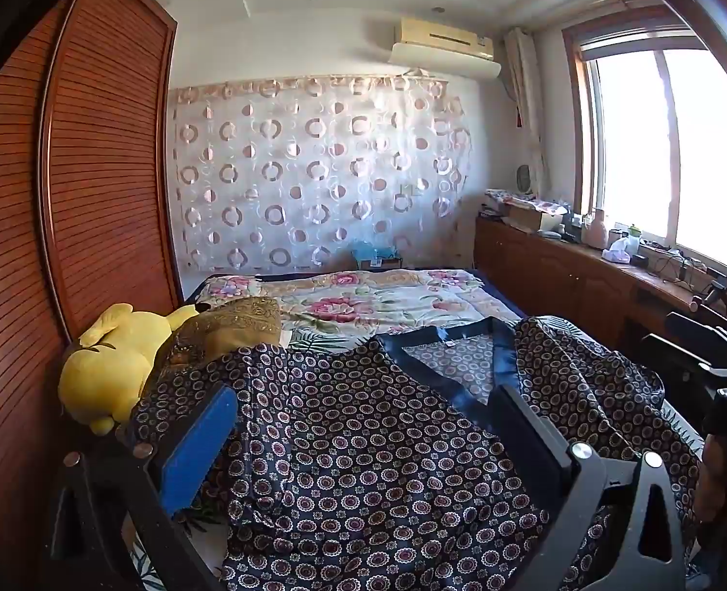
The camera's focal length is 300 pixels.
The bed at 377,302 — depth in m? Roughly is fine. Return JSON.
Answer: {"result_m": 1.2}
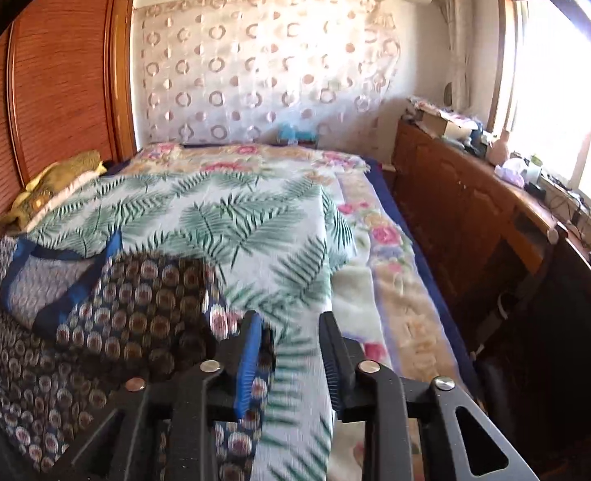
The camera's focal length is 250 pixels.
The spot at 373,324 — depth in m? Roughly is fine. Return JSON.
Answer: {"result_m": 0.5}
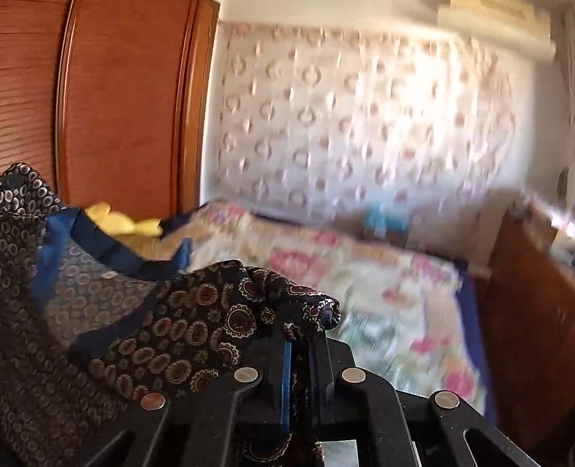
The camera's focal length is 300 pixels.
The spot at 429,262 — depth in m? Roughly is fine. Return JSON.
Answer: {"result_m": 1.4}
